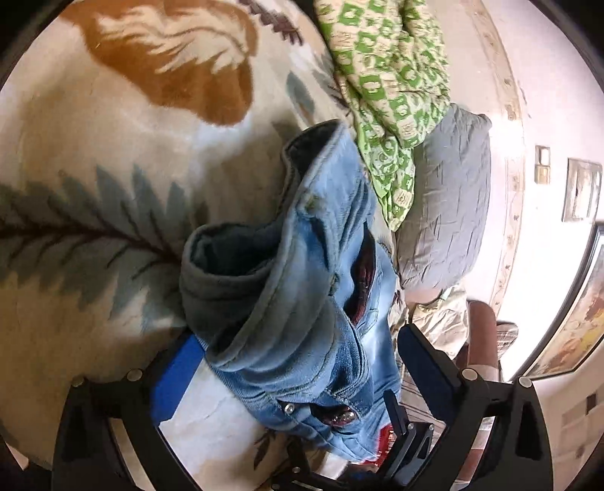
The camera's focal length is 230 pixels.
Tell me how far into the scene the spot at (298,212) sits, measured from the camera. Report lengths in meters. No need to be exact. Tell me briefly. The camera is separated from the spot at (298,212) by 0.08 m.
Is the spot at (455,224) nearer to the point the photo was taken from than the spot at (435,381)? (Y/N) N
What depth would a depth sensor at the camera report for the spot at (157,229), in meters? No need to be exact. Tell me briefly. From the viewpoint of this photo, the spot at (157,229) is 0.08 m away.
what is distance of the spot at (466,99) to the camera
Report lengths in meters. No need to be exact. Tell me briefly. Along the camera's viewing axis, the spot at (466,99) is 0.52 m out.
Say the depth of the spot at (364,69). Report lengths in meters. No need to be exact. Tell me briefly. The depth of the spot at (364,69) is 0.26 m.
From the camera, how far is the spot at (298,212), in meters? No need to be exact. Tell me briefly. From where the picture was taken, the spot at (298,212) is about 0.08 m away.
